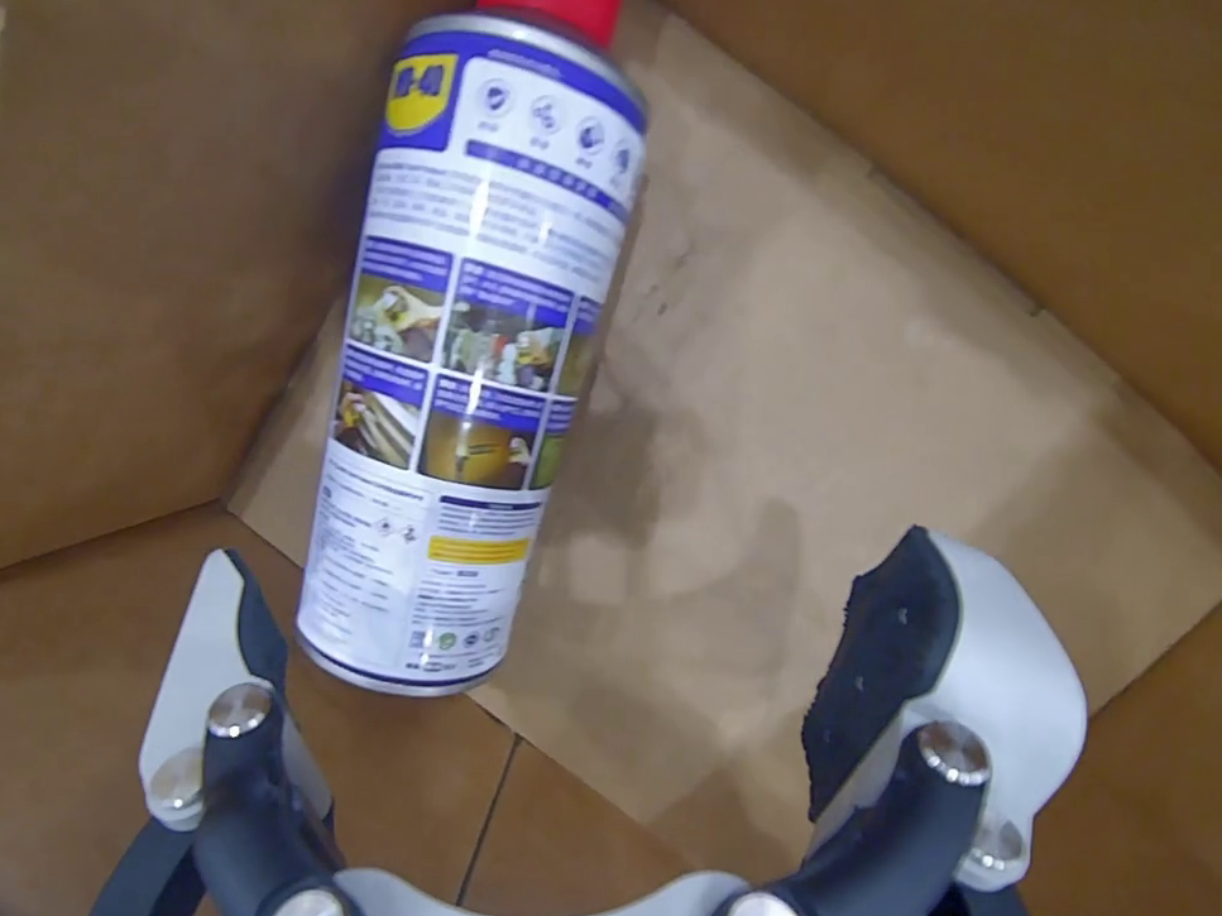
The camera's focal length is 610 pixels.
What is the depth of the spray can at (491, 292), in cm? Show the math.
Physical size ≈ 6.0 cm
Opposite edges: (355, 267), (604, 313)
Size in the image = √((604 - 355)² + (313 - 267)²) = 253 px
Depth = focal length × physical size / size in the image = 610 × 6.0 / 253 = 14.5 cm
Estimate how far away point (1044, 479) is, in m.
0.179
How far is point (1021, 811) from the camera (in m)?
0.076
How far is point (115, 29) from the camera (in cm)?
8.7
